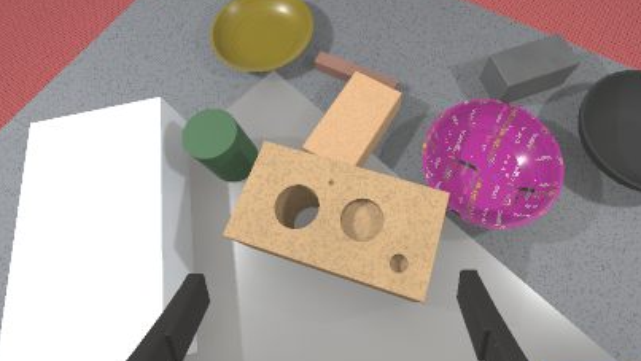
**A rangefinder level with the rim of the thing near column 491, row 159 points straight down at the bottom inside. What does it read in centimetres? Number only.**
3

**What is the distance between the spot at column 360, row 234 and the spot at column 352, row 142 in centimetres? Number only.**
10

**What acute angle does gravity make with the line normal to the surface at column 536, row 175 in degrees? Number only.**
49

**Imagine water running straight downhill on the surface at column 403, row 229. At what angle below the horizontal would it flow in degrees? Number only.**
0

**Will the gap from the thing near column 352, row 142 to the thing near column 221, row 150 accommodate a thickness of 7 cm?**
No

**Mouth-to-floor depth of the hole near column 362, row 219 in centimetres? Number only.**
1

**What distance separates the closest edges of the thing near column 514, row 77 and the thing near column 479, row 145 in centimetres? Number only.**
2

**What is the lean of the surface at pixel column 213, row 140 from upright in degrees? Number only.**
90

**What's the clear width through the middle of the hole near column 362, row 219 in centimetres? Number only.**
3

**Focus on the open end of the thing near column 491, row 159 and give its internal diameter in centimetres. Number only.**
12

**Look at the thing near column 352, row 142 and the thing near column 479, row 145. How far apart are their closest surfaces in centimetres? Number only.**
4

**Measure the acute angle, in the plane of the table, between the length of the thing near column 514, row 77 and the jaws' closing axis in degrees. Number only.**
18

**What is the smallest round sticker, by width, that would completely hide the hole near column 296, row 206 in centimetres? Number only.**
4

